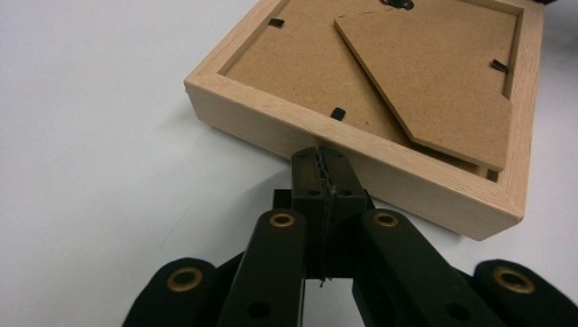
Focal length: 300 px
Point to a brown backing board, then give the depth in centimetres. -> (300, 61), 12.2 centimeters
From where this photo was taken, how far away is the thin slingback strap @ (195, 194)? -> No thin slingback strap visible.
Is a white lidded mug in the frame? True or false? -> False.
Give the pixel coordinates of the hinged stand. -> (443, 75)
Which one's further back, the small turn clips @ (337, 113) or point (562, 86)? -> Point (562, 86).
